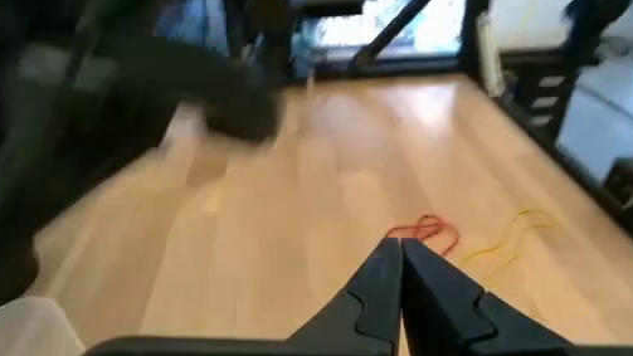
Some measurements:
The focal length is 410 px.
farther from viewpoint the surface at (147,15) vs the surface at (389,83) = the surface at (389,83)
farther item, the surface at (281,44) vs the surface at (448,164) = the surface at (281,44)
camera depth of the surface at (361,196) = 47 cm
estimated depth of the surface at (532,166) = 50 cm
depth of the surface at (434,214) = 43 cm
